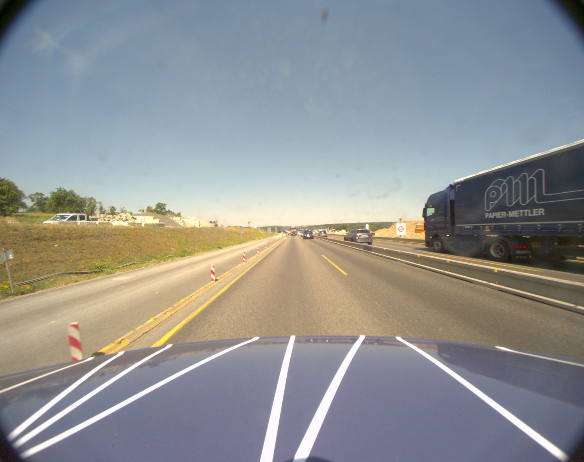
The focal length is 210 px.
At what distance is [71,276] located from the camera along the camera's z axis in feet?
27.8

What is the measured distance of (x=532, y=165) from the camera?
7.34m

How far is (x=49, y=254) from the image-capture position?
10.3m

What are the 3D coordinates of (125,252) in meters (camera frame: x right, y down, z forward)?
(-11.65, 1.34, 14.24)

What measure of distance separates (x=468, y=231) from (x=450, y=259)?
1.84 meters

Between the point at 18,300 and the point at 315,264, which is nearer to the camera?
the point at 18,300

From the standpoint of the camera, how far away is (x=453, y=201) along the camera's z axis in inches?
438

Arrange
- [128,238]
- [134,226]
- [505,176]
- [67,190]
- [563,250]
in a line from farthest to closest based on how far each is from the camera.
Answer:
[67,190]
[134,226]
[128,238]
[505,176]
[563,250]

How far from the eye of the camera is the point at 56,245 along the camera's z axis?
11.1m

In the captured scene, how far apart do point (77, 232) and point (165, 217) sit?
1590 inches

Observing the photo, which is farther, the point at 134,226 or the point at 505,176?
the point at 134,226

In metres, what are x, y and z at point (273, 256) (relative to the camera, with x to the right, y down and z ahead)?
(-1.29, 1.56, 13.71)

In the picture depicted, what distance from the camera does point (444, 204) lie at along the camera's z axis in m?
11.9

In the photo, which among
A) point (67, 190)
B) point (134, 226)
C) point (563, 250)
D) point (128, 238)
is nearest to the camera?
point (563, 250)

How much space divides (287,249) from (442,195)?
11.9m

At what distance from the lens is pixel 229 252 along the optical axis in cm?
1795

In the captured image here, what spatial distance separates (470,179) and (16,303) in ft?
56.9

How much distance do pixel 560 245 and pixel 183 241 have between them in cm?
2680

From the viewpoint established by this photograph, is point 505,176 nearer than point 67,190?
Yes

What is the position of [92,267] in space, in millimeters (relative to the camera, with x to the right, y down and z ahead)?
(-10904, 1845, 11173)

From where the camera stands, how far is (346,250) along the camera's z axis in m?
16.3

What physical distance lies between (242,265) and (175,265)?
418cm

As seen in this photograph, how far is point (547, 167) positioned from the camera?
6901 mm
